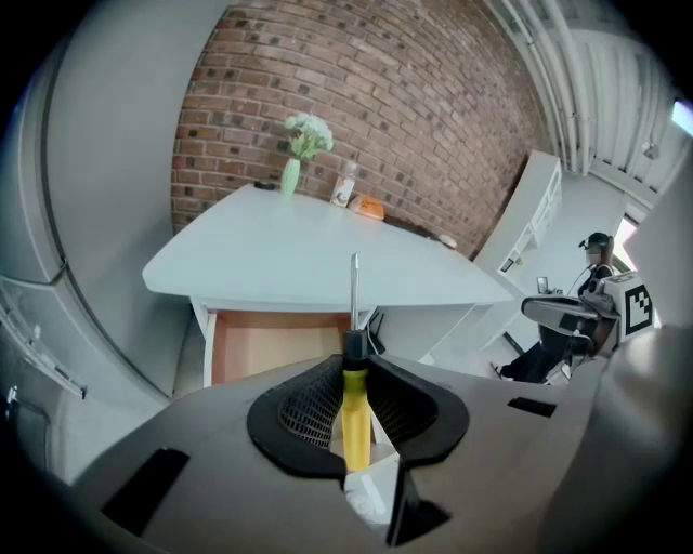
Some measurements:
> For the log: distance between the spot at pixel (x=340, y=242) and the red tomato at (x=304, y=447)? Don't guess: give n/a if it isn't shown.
n/a
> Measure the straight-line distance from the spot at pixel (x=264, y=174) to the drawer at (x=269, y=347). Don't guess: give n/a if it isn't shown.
62.3 centimetres
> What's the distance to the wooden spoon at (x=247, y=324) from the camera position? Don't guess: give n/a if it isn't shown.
n/a
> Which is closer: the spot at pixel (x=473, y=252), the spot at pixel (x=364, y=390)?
the spot at pixel (x=364, y=390)
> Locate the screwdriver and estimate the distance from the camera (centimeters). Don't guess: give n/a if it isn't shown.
(x=354, y=413), 9.6 centimetres
